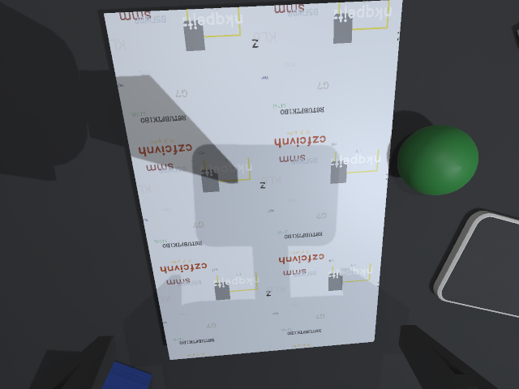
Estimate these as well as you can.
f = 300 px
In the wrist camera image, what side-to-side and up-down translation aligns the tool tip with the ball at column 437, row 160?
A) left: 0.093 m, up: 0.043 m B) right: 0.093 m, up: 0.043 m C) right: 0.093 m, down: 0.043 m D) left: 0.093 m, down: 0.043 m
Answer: B
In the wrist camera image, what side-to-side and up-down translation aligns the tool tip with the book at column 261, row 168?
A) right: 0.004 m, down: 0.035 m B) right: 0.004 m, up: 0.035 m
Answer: B
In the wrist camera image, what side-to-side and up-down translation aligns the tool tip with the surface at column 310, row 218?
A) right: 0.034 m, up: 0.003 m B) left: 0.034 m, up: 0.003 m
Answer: A
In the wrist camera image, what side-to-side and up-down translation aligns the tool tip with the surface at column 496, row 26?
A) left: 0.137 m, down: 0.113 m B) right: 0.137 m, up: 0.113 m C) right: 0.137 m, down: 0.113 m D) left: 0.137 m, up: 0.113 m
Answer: B
